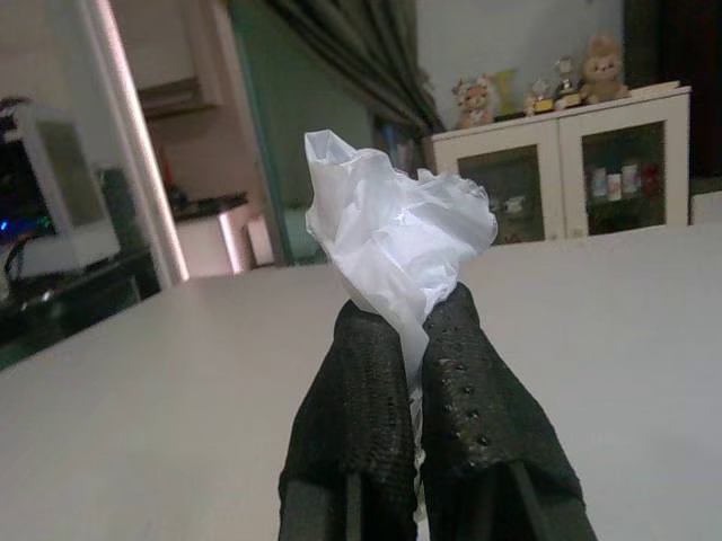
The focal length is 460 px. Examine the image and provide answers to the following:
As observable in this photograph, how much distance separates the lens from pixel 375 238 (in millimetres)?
91

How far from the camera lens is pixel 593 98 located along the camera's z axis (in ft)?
4.03

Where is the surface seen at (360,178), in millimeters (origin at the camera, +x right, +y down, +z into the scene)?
(-1, -18, 94)

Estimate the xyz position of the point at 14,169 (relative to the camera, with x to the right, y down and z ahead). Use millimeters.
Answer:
(-704, -200, 917)

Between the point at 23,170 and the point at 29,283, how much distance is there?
0.23m

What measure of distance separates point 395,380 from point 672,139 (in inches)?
49.91

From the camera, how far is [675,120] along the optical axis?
41.28 inches

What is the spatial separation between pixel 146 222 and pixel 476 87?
1.00 metres

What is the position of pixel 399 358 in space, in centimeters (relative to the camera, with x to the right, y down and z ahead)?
(0.5, 1.4, 7.1)

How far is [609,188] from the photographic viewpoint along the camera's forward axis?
1.15 meters

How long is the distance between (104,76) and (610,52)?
4.415ft

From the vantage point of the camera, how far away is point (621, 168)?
1.14 metres

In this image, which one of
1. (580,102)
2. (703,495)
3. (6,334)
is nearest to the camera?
(703,495)

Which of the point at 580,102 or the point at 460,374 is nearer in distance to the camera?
the point at 460,374

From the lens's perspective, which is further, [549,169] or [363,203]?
[549,169]

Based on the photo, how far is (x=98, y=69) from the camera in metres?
1.20

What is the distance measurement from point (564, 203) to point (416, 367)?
118.6cm

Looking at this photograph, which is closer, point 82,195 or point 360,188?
point 360,188

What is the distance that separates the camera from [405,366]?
7.5cm

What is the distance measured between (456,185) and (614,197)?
1229 mm

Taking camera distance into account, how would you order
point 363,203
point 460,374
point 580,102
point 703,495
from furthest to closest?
1. point 580,102
2. point 703,495
3. point 363,203
4. point 460,374

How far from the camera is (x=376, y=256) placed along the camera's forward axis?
8.6 cm

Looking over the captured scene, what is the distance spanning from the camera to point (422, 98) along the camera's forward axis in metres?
1.28
